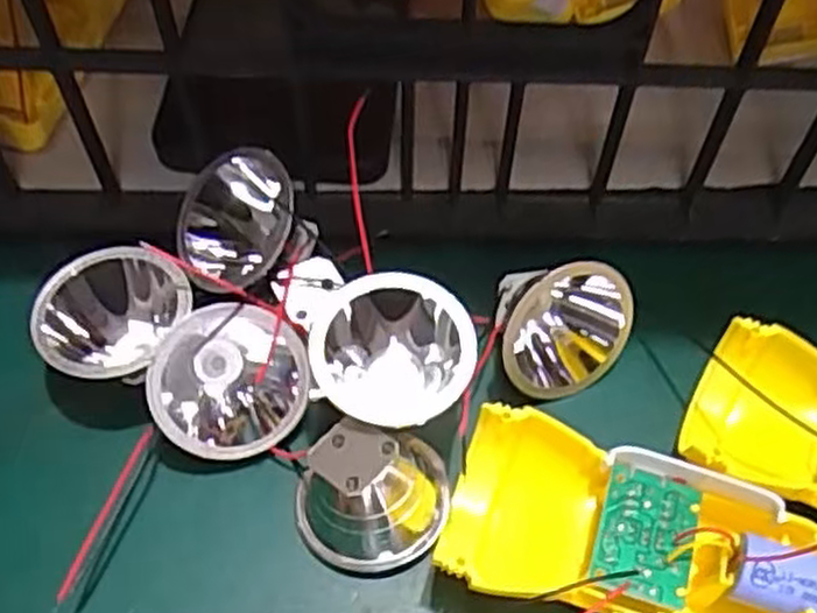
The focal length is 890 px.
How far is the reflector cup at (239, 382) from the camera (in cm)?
26.3
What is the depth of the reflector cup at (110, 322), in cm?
26.6
